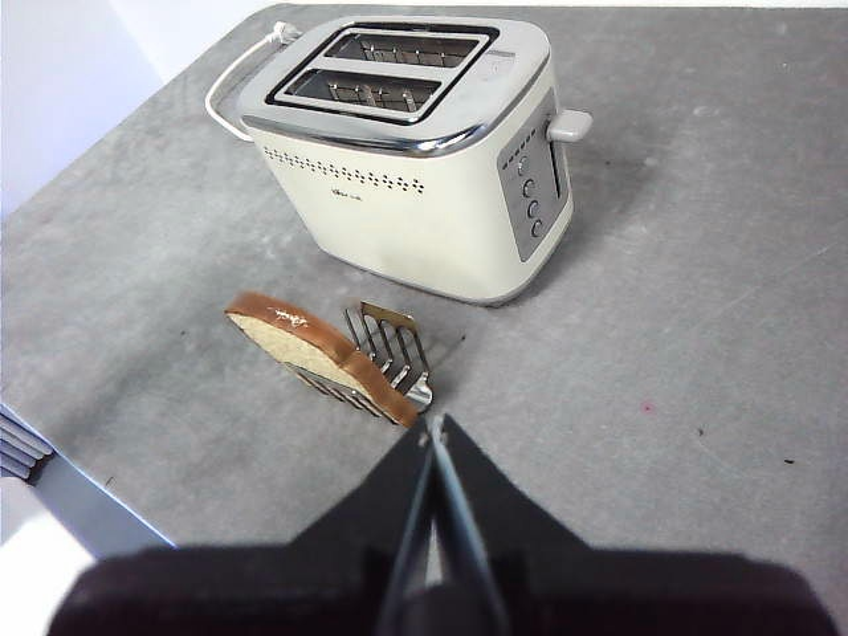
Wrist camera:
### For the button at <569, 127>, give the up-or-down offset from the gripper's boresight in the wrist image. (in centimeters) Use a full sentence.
From the hand camera's perspective, the button at <569, 127> is offset from the gripper centerline by 4.3 cm up.

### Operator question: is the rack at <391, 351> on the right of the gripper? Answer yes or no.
no

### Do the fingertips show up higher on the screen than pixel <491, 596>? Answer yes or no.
Yes.

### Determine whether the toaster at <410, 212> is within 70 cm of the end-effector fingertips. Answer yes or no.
yes

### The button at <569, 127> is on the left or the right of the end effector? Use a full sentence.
The lateral correction needed for the button at <569, 127> is to the right.

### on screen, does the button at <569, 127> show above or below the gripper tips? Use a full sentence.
In the frame, the button at <569, 127> is above the gripper tips.

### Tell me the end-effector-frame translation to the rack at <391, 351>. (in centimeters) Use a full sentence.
Using the gripper's own axes, the move from the fingertips to the rack at <391, 351> is 3.7 cm left, 14.4 cm down and 36.6 cm forward.

